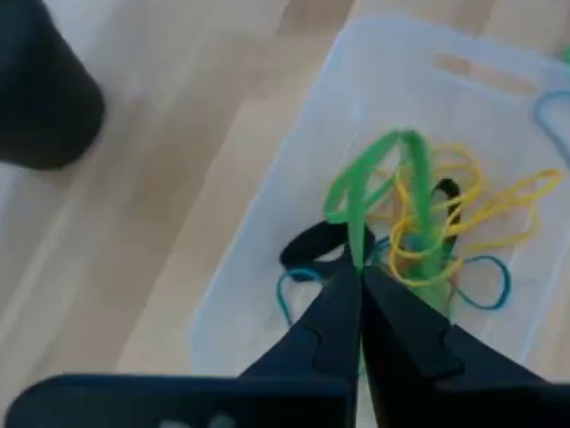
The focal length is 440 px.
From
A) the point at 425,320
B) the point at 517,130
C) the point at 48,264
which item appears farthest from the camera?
the point at 48,264

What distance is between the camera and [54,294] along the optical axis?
1.007 feet

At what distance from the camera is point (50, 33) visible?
0.259 metres

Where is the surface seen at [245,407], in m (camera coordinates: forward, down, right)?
(0.035, 0.015, -0.003)

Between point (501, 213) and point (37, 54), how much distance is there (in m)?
0.283

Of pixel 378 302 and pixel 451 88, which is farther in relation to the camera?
pixel 451 88

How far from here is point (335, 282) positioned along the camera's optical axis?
0.307 ft

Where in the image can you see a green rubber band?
[381,180]

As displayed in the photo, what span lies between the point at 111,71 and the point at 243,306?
21.2 centimetres

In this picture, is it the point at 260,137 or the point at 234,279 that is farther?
the point at 260,137

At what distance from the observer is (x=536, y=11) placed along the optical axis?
0.287 metres

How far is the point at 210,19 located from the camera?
339 mm

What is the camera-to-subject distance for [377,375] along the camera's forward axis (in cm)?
8.4

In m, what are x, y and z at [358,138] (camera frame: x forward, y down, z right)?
(0.289, -0.050, 0.049)

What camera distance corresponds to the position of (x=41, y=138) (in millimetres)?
286

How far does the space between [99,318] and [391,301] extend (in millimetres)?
262

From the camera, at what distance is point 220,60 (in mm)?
327
